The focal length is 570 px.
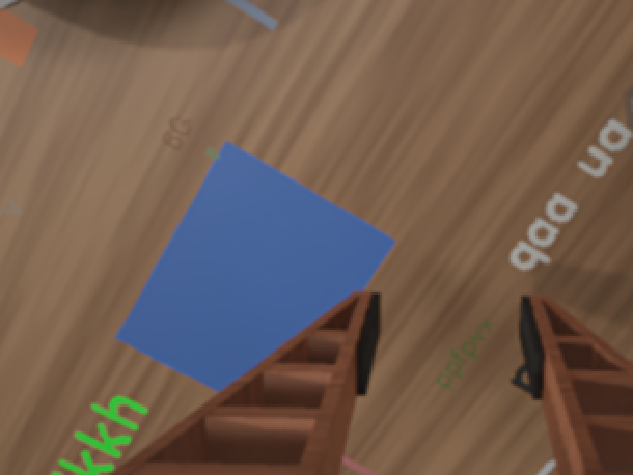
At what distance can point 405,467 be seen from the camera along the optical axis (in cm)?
18.6

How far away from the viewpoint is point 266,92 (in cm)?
14.7

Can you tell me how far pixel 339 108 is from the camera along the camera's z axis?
144 millimetres

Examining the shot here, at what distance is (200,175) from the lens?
16.0 centimetres

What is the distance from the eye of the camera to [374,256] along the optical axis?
0.522ft

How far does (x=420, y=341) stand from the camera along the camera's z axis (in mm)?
167
